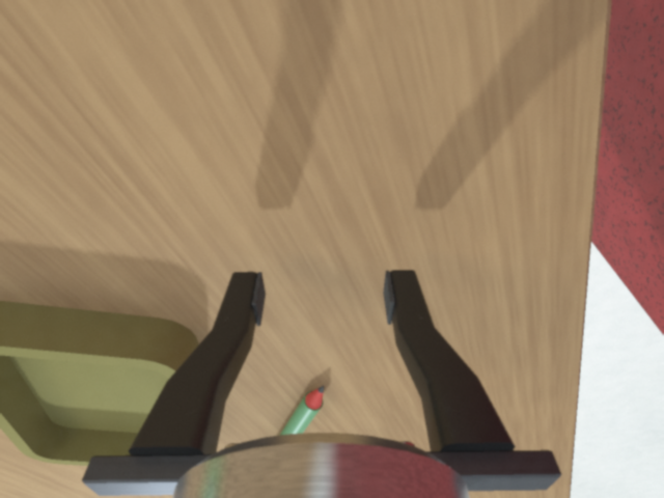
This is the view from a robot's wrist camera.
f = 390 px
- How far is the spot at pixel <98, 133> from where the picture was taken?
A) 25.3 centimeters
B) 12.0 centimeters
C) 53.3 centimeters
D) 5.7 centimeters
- B
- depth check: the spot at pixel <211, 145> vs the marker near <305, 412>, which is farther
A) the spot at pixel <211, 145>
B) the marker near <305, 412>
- B
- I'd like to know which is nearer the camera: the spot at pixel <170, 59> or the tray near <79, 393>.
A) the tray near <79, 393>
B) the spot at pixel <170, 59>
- B
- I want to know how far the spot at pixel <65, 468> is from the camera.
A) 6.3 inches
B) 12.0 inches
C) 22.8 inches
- B
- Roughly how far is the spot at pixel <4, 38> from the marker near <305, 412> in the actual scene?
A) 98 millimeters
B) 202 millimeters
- B
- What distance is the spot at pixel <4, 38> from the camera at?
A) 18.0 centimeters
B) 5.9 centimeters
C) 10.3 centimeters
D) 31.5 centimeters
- C
